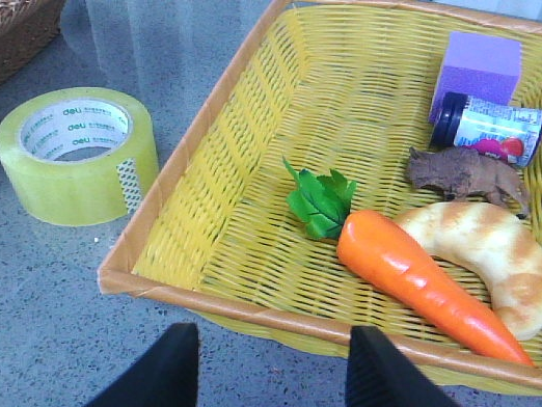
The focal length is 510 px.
What would you say the width of the small bottle located at <504, 132> is (cm)?
=> 3.9
For my depth test, please say which of the small bottle located at <504, 132> and the carrot located at <377, 249> is the farther object.
=> small bottle
Which is further into the scene, the yellow basket located at <326, 87> or the croissant located at <481, 238>?
=> yellow basket
